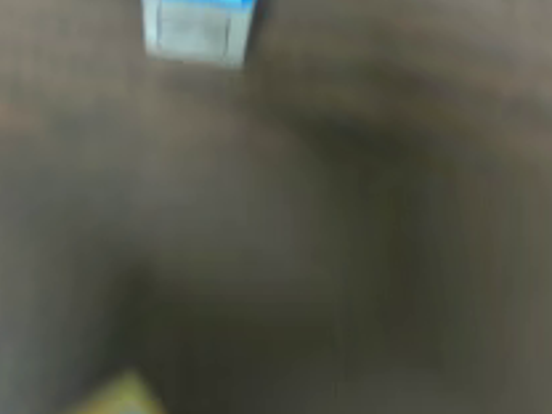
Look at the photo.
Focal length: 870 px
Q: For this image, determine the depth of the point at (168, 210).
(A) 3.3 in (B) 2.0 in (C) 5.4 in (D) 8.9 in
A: (D)
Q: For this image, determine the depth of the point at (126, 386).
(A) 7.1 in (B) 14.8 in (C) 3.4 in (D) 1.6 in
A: (A)
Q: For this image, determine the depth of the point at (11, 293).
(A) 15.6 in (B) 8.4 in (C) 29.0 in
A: (B)
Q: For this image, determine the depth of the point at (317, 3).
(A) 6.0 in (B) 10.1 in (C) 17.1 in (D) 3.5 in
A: (B)
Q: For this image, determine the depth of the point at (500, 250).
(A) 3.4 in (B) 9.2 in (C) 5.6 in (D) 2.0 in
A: (B)
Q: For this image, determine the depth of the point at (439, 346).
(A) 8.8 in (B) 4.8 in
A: (A)
